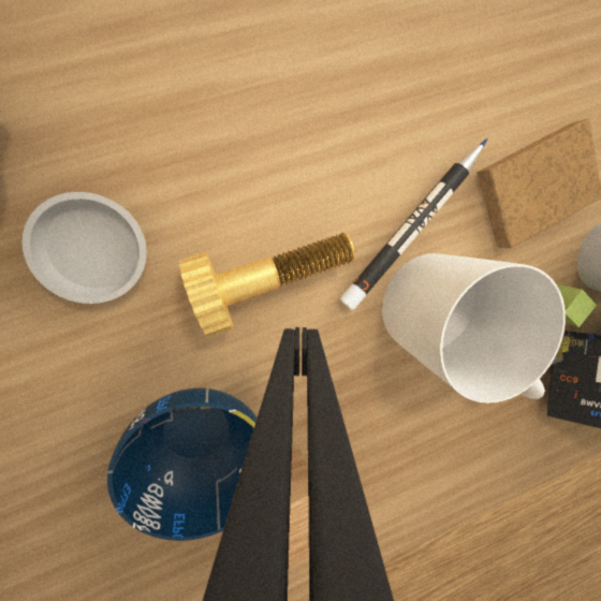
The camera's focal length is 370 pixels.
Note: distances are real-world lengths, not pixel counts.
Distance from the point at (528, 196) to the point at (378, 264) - 12.1 centimetres
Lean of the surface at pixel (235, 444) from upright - 49 degrees
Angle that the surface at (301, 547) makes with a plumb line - 90 degrees
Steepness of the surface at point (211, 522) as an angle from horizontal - 87 degrees
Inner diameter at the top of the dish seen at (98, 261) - 5.4 centimetres
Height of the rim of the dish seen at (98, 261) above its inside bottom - 1.1 centimetres
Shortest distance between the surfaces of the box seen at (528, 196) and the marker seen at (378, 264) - 0.9 centimetres
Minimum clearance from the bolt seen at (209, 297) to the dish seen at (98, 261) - 1.9 centimetres
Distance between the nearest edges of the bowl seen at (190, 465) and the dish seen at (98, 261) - 6.4 centimetres
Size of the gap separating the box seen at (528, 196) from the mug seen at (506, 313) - 3.0 centimetres
